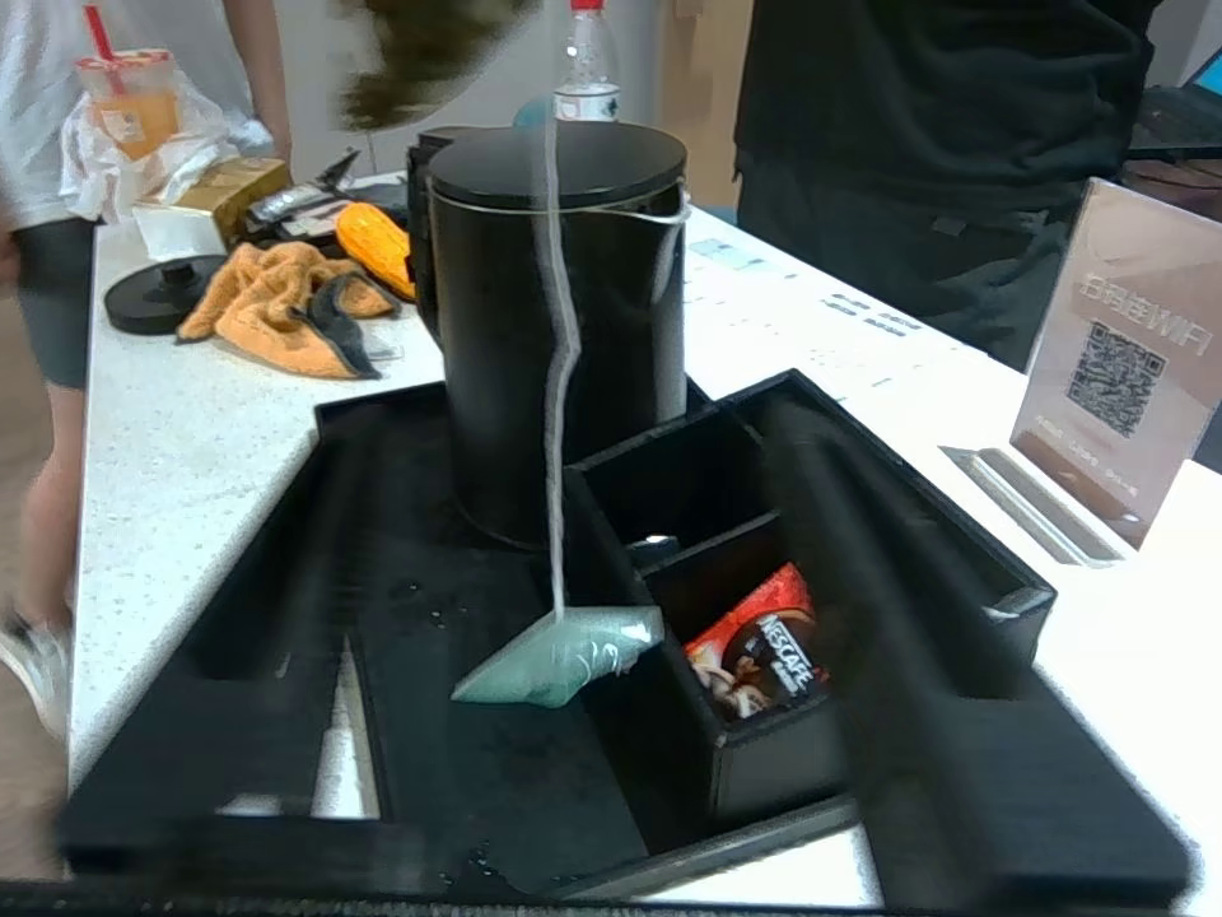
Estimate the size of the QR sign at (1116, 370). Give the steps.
Actual size: about 4.0 cm
Endpoints: (1093, 415), (1132, 341)
Size in pixels = sqrt((1132 - 1093)^2 + (415 - 341)^2) = 84 px
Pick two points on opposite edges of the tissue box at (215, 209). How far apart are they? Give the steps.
Actual size: about 16.8 cm
Endpoints: (146, 247), (288, 171)
Size in pixels = sqrt((288 - 146)^2 + (247 - 171)^2) = 161 px
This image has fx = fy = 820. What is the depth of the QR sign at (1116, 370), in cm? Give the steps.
Distance = focal length * actual size / size in pixels = 820 * 4.0 / 84 = 39.0 cm
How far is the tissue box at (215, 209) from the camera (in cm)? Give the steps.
Distance = focal length * actual size / size in pixels = 820 * 16.8 / 161 = 85.6 cm
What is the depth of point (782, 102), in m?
0.784
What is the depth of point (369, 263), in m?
0.743
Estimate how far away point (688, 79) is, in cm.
242.0
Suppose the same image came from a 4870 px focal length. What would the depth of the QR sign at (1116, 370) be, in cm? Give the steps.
Distance = focal length * actual size / size in pixels = 4870 * 4.0 / 84 = 231.9 cm
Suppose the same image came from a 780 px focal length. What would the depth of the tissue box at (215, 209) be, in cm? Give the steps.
Distance = focal length * actual size / size in pixels = 780 * 16.8 / 161 = 81.4 cm
